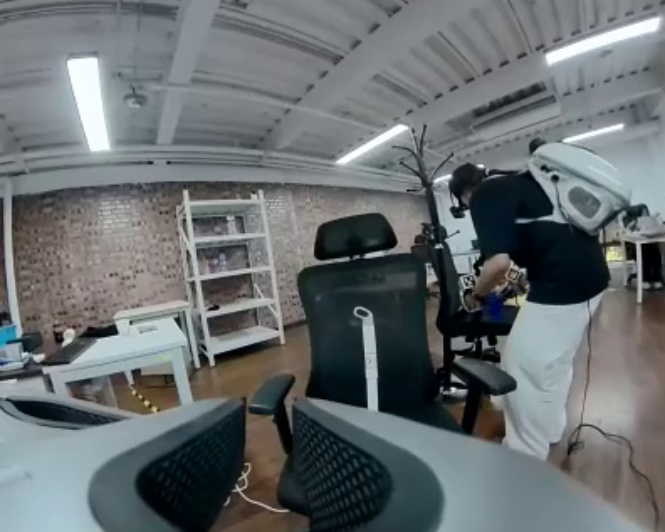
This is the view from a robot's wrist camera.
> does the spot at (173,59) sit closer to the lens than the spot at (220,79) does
Yes.
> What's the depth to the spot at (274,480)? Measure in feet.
From the lens, the spot at (274,480) is about 3 ft away.
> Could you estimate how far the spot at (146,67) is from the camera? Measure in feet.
The camera depth at the spot at (146,67) is 5 ft.
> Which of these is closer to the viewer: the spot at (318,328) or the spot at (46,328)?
When the spot at (318,328) and the spot at (46,328) are compared by distance to the camera, the closer is the spot at (318,328).
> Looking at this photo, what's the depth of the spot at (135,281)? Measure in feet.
The distance between the lens and the spot at (135,281) is 8 ft.
